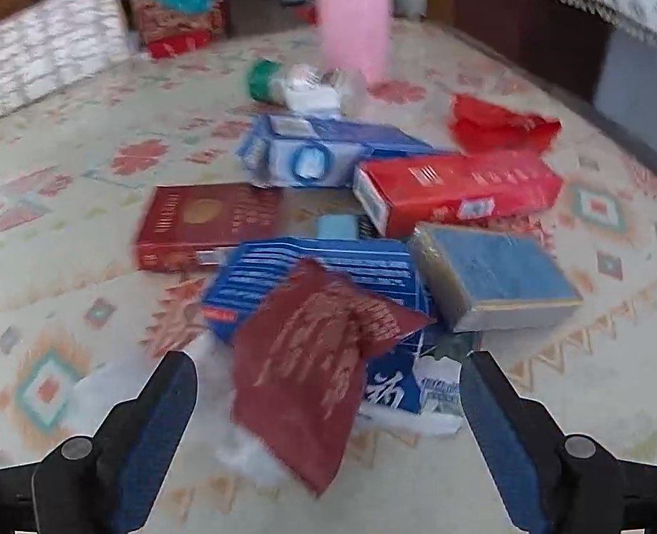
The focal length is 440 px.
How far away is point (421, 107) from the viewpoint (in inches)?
14.63

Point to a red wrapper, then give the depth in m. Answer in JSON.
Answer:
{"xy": [500, 119], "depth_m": 0.320}

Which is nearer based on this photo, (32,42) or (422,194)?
(422,194)

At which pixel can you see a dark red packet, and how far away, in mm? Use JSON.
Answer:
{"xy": [323, 358], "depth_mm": 139}

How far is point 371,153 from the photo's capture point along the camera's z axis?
0.836 feet

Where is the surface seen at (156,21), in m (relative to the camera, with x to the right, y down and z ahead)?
(-0.961, -1.348, 2.030)

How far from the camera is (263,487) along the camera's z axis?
171mm

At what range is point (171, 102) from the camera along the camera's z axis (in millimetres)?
415

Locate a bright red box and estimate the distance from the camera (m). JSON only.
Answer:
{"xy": [456, 190], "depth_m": 0.232}

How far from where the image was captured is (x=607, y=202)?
277 millimetres

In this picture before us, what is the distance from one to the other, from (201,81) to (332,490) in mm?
432

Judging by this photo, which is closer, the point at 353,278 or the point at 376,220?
the point at 353,278

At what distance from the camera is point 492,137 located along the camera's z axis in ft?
1.04

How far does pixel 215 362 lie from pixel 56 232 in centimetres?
18.9

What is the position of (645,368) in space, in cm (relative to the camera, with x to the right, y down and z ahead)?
(17.1, 5.7, 18.8)

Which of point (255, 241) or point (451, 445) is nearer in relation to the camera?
point (451, 445)

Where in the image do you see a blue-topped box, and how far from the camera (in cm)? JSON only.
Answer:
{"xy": [496, 277], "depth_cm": 18.9}

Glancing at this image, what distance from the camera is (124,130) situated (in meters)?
0.38

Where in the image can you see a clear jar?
[303,84]

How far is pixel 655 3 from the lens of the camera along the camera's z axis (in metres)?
0.68

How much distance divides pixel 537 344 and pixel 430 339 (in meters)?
0.07

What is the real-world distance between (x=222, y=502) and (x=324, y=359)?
0.290 feet

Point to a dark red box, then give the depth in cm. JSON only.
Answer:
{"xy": [206, 223], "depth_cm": 24.6}
